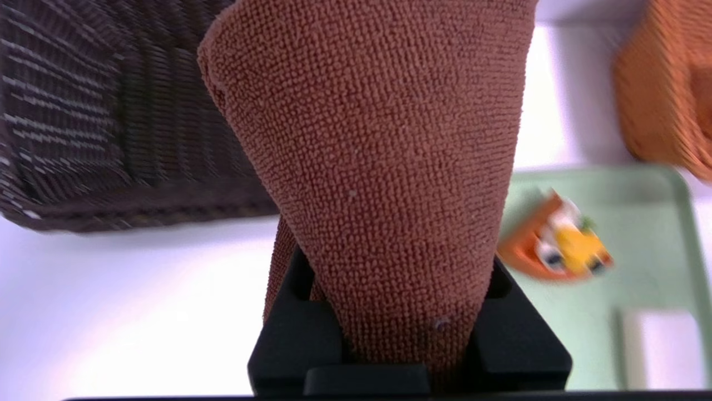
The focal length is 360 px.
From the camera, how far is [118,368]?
295mm

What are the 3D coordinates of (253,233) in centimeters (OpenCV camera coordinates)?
(-9.2, 2.8, 32.5)

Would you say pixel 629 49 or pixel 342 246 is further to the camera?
pixel 629 49

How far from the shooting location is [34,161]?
0.754ft

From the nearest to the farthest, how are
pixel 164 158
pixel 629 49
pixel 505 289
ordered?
pixel 505 289 → pixel 164 158 → pixel 629 49

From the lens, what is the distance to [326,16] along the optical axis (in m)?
0.06

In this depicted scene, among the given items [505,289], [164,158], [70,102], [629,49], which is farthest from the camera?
[629,49]

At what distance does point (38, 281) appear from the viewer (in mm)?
298

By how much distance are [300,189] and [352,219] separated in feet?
0.04

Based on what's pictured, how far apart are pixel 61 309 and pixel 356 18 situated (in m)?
0.36

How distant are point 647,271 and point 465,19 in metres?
0.42

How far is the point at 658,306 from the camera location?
360 millimetres

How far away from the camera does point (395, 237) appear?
0.06 metres

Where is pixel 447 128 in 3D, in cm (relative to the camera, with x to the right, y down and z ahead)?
(1.6, -1.3, 6.3)

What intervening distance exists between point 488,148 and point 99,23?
346mm

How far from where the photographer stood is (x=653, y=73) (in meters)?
0.33

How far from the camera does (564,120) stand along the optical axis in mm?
382

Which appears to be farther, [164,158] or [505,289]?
[164,158]

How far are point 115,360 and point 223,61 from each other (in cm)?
32.7

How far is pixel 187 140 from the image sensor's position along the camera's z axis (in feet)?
1.04

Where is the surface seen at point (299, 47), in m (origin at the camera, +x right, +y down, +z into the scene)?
(-0.010, -0.027, 0.062)

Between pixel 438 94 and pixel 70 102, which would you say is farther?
pixel 70 102
